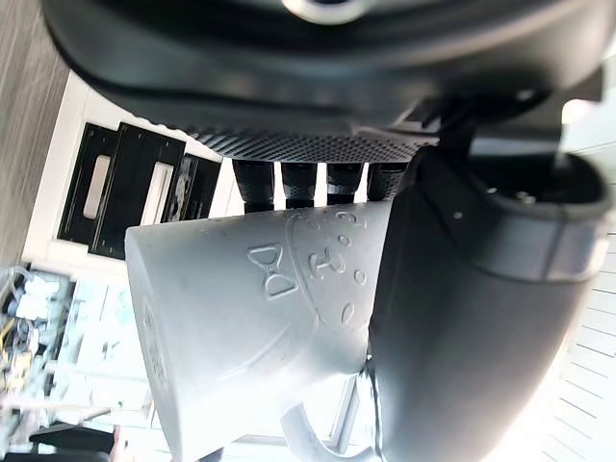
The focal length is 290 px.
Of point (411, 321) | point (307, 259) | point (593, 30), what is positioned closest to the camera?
point (593, 30)

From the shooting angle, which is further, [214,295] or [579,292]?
[214,295]

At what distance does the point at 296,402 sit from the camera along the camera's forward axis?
8.8 centimetres

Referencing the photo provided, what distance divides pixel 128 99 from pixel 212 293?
0.159ft

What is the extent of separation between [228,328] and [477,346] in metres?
0.060

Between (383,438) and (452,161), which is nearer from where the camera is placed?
(452,161)

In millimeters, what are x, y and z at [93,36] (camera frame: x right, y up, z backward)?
(-34, 31, -42)

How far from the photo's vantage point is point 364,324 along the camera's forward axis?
0.089 m

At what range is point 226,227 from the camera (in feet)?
0.301

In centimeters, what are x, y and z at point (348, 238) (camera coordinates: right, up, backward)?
(1.0, 0.2, -10.2)

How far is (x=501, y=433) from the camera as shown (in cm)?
6.3

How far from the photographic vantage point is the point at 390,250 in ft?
0.215

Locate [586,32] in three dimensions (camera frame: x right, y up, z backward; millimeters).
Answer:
(37, 29, -38)

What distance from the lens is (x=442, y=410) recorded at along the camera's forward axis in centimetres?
6.5

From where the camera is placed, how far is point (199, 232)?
8.9cm

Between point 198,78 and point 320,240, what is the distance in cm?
6.0

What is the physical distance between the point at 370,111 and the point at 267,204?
0.095 meters

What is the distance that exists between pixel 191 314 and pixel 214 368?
1.5cm

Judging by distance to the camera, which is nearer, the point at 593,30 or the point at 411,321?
the point at 593,30

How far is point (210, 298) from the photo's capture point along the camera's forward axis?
7.8 centimetres

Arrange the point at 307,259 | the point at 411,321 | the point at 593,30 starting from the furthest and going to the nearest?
the point at 307,259, the point at 411,321, the point at 593,30

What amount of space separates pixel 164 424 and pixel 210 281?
0.155 feet

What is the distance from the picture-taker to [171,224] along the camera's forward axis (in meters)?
0.091
